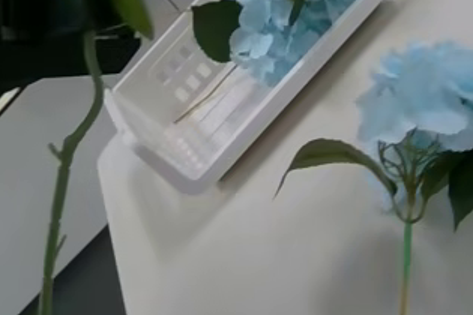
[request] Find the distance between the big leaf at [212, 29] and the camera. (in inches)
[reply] 28.8 inches
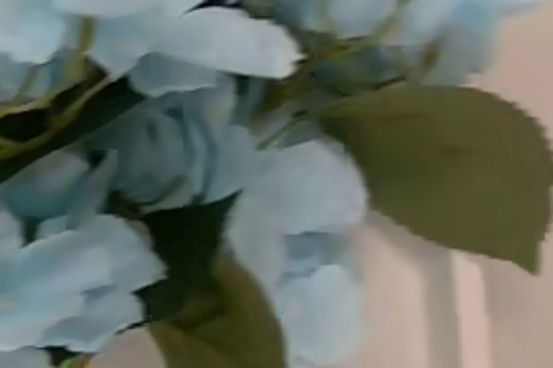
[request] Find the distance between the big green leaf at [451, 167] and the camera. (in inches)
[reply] 11.1 inches
